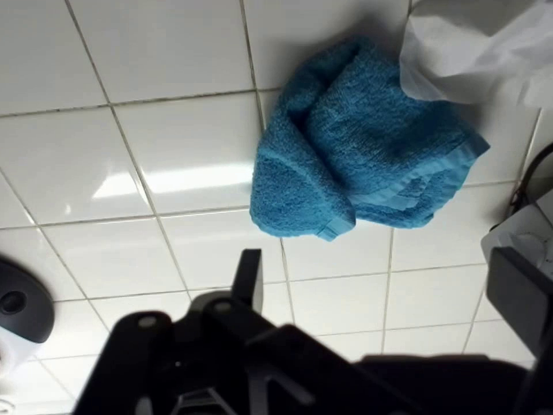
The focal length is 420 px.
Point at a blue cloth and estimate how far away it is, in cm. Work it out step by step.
Position in the image: (370, 139)
Opposite edges: (288, 237), (407, 94)
Size in the image = sqrt((407 - 288)**2 + (237 - 94)**2) = 186 px
Actual size ~ 14.9 cm
Distance from the camera = focal length * actual size / size in the image = 420 * 14.9 / 186 = 33.6 cm
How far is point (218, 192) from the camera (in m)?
0.38
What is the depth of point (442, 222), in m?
0.42
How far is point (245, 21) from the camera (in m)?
0.28
